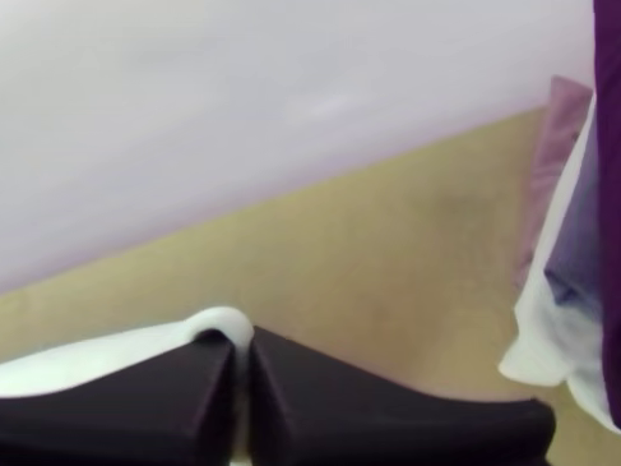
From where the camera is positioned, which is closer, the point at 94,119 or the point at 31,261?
the point at 94,119

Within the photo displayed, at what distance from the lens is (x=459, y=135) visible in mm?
232

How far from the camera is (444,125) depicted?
32.7 centimetres

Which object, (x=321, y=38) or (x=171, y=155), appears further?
(x=171, y=155)

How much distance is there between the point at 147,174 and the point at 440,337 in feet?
0.827

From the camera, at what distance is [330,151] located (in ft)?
1.149

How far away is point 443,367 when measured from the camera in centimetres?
18.8

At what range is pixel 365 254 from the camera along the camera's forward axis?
0.220m

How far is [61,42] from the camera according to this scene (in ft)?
0.687

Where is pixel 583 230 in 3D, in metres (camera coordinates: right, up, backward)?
(0.099, 0.000, -0.135)

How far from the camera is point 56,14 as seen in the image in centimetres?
19.3

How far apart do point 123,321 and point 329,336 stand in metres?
0.124

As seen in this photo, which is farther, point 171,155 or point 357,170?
point 171,155

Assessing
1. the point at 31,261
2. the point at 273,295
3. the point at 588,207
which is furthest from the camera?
the point at 31,261

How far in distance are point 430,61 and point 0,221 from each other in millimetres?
389

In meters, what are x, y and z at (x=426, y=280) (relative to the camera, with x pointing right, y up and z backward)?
(0.056, -0.023, -0.206)

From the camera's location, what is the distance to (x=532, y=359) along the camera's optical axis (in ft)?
0.478

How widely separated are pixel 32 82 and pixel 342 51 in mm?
203

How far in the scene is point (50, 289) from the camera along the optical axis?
0.872 ft

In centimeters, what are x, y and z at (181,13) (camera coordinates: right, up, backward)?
(-7.0, 12.6, -22.0)

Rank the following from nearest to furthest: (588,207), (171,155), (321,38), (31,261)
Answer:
(588,207)
(321,38)
(171,155)
(31,261)

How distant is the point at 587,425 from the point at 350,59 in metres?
0.258

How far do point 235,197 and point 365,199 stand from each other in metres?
0.170
